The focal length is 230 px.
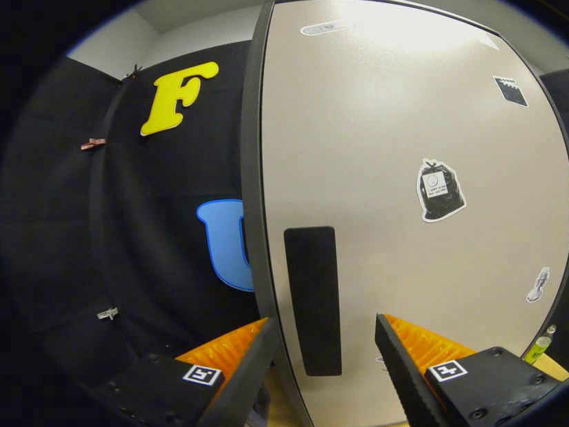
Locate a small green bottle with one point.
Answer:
[538,345]

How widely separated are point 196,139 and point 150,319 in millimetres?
689

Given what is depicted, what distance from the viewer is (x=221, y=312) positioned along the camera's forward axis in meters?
0.62

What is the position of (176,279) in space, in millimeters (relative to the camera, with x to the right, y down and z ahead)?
(-341, 224, 617)

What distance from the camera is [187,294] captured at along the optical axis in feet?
2.03

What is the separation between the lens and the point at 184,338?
622mm

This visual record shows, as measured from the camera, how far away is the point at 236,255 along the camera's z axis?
60.8cm

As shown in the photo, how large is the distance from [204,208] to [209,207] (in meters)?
0.02

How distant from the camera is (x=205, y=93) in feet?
1.94

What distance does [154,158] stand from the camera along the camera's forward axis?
60.7 centimetres

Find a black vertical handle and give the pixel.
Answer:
(313, 301)

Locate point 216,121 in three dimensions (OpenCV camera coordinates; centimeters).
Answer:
(-21.2, -30.9, 59.7)

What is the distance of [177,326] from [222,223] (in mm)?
451

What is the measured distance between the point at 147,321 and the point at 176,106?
2.692 feet

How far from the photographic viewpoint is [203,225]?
0.61m

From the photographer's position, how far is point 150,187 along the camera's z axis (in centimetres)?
61.0
